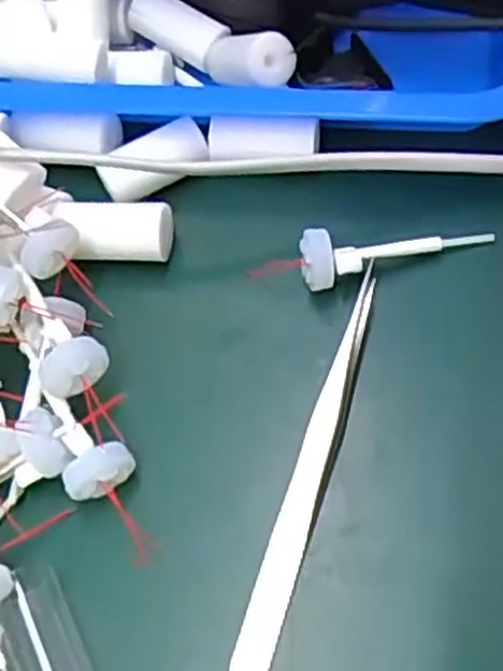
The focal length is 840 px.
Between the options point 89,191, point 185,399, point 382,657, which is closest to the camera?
point 382,657

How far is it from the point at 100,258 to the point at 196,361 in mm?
52

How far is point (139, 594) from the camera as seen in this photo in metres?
0.24

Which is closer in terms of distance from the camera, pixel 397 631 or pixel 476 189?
pixel 397 631

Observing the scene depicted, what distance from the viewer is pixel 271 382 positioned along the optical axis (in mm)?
277

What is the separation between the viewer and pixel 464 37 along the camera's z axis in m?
0.31

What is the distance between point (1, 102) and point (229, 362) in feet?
0.43

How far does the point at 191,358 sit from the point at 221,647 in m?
0.09

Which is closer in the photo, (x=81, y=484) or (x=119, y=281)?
(x=81, y=484)

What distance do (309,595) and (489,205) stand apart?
5.79 inches

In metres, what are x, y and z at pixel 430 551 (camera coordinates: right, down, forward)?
(0.053, 0.064, 0.248)

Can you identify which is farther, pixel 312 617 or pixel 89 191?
pixel 89 191

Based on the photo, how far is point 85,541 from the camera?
0.819 ft

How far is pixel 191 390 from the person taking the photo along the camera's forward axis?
0.28m

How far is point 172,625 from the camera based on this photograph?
23.7 cm

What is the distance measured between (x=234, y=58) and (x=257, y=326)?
10.6 centimetres

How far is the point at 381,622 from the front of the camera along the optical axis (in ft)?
0.78

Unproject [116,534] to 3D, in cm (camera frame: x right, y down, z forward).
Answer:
(-3.9, 5.8, 25.1)

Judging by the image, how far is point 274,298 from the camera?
292 millimetres

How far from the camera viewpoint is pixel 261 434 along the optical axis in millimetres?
269

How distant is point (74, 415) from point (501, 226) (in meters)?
0.16

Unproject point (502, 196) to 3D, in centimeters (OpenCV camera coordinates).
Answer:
(9.0, -5.0, 29.2)

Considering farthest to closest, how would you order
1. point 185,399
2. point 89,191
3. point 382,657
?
point 89,191, point 185,399, point 382,657
